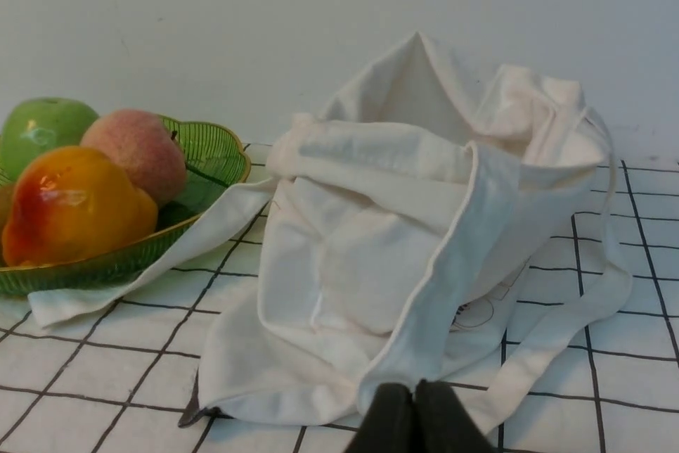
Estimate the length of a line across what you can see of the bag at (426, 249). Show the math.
Real span ≈ 27.6 cm
Opposite edges: (199, 404), (606, 128)
Span in the image = √((606 - 199)² + (404 - 128)²) = 492 px
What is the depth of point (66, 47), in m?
0.569
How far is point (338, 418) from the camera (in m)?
0.325
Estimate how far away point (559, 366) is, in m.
0.351
